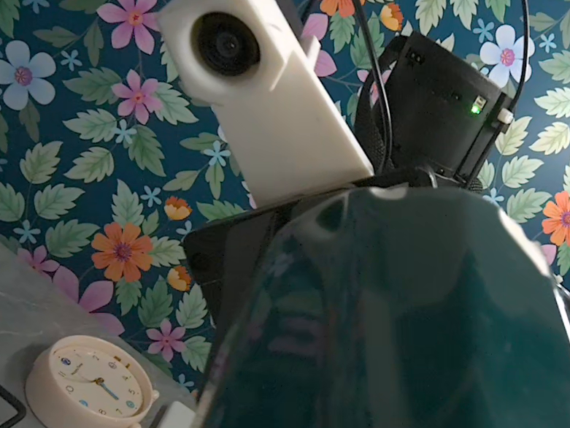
the point at (x=74, y=69) distance from viewpoint - 32 inches
the point at (x=346, y=161) depth - 8 inches
camera-to-point at (x=312, y=182) distance - 8 inches
the point at (x=120, y=426) depth (from camera) - 23 inches
the point at (x=171, y=102) distance from lens - 32 inches
camera range gap the point at (x=482, y=104) over the point at (x=298, y=205) - 2 inches
